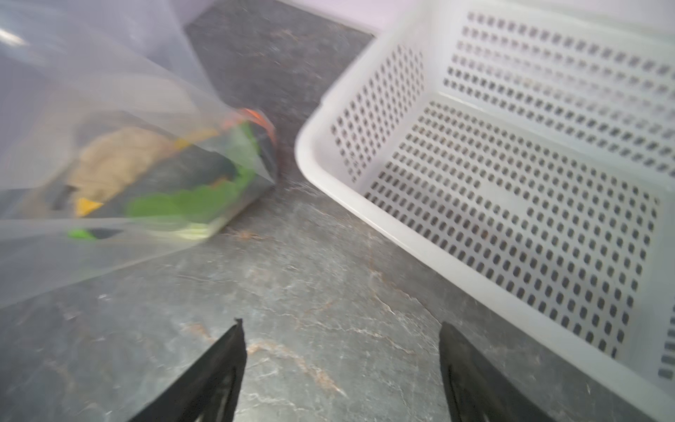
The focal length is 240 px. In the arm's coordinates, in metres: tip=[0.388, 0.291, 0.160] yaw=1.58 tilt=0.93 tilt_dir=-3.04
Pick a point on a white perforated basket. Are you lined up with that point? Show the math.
White perforated basket: pixel (401, 234)
Where the gripper would land if lowered straight down: (357, 331)
Error right in the image ≈ 0.037 m
Error up in the image ≈ 0.055 m
Image right, in the arm's axes = (cos(yaw), sin(yaw)) = (cos(1.58), sin(1.58)) = (-0.009, 1.000)
Image up, in the arm's axes = (-sin(yaw), cos(yaw)) = (-1.000, -0.009)
Move = error right × image right + error up × image up = 0.037 × (-0.009, 1.000) + 0.055 × (-1.000, -0.009) = (-0.055, 0.037) m
Target = tip + move = (0.388, 0.291) + (-0.055, 0.037) = (0.333, 0.328) m
Length of the move = √((-0.055)² + 0.037²) = 0.066 m
Lined up (within 0.02 m)? 0.066 ≥ 0.02, so no
